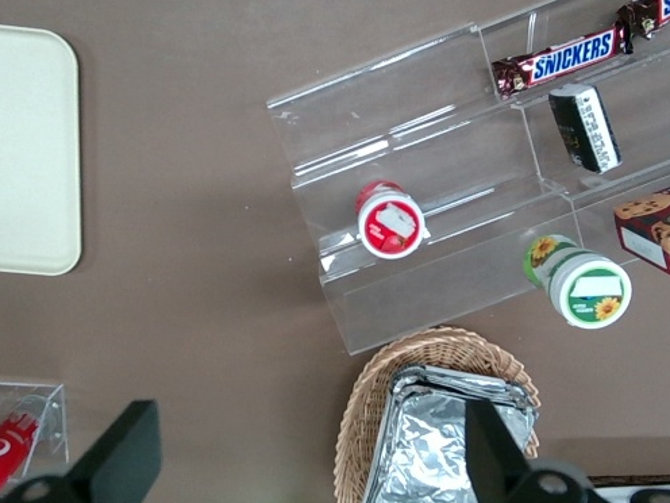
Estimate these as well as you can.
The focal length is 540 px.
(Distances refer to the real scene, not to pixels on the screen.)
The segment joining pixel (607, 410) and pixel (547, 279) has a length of 34.7 cm.
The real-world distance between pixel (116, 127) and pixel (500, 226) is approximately 41.4 cm.
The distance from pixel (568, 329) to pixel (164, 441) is 50.7 cm.
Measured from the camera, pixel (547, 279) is 40.0 cm away.
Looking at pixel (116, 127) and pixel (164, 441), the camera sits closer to pixel (116, 127).
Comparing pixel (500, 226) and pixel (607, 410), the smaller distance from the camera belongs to pixel (500, 226).
